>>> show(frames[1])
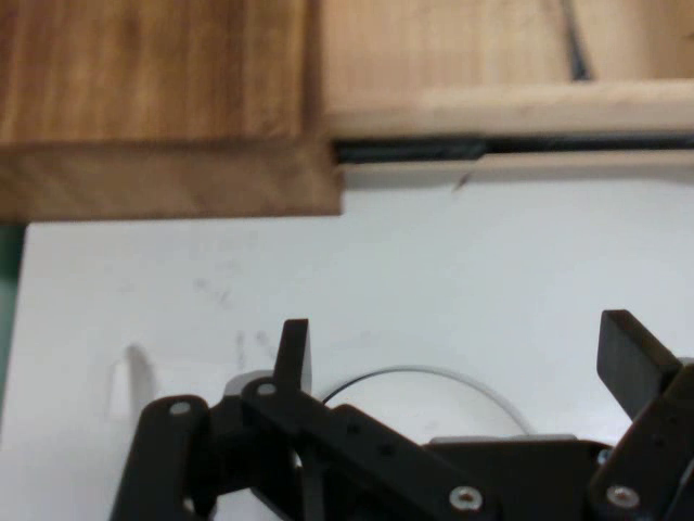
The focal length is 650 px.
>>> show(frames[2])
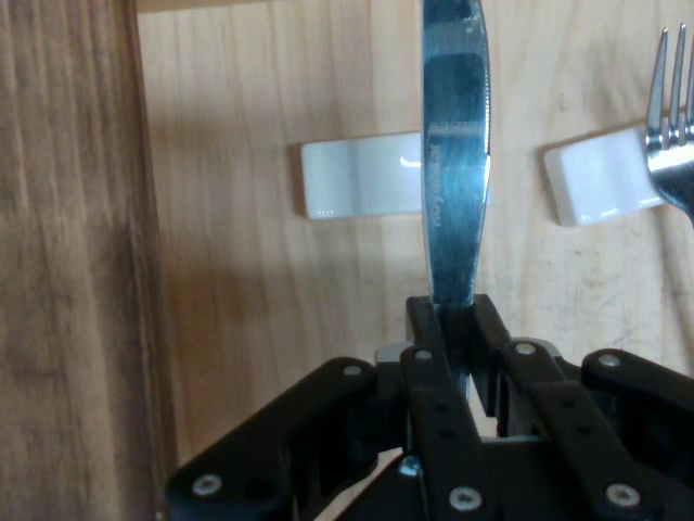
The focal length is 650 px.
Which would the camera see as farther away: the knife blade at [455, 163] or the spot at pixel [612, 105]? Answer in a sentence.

The spot at pixel [612, 105] is farther.

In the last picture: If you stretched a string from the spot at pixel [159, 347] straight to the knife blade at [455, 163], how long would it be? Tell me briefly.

About 9.4 centimetres, straight-line.

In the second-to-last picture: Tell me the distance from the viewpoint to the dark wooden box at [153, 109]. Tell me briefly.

Roughly 40.5 centimetres.

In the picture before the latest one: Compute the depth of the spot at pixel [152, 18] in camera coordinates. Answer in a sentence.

It's roughly 42.6 centimetres from the lens.

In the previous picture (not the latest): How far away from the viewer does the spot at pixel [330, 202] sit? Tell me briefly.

Approximately 49.7 centimetres.

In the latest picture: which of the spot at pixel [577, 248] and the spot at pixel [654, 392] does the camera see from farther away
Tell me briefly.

Looks like the spot at pixel [577, 248].

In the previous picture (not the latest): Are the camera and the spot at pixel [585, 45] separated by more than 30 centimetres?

Yes.

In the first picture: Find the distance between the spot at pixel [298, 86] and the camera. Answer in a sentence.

The camera is 40.6 centimetres from the spot at pixel [298, 86].

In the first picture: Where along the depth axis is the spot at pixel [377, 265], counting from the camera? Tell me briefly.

Depth: 50.7 centimetres.

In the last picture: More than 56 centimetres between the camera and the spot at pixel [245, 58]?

No.

